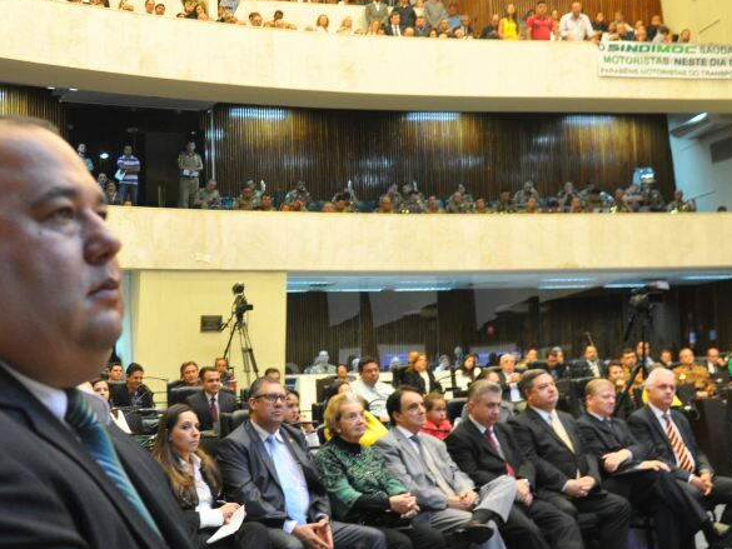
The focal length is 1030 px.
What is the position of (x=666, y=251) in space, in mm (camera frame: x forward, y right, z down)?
(18313, 5105, -367)

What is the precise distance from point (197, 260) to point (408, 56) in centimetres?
501

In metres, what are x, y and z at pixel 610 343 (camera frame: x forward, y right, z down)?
(20.06, 4.59, 1.32)

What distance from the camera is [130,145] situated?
17.7 m

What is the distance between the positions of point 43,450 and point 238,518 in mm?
4180

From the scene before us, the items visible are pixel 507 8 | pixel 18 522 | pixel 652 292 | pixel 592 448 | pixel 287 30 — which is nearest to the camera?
pixel 18 522

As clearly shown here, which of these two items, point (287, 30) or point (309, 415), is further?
point (287, 30)

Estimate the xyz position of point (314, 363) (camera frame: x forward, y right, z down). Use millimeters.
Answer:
(17302, -866, 1494)

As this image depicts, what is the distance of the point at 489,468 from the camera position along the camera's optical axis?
626 cm

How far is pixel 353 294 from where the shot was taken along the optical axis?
1872cm

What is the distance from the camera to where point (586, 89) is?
1818 centimetres

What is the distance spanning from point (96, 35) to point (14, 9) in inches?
48.3

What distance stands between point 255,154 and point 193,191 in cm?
276

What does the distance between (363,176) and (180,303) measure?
17.3ft

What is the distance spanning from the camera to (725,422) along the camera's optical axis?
8793 mm

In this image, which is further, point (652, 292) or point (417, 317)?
point (417, 317)

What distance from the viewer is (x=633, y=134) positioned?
2115 centimetres

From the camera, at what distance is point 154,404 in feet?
40.1

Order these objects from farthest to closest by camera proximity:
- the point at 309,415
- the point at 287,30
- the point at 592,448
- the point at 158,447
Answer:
the point at 287,30 → the point at 309,415 → the point at 592,448 → the point at 158,447

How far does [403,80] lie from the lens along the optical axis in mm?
17412

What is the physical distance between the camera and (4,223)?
1.00 m

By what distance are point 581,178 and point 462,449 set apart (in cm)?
1511

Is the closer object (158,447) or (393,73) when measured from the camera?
(158,447)
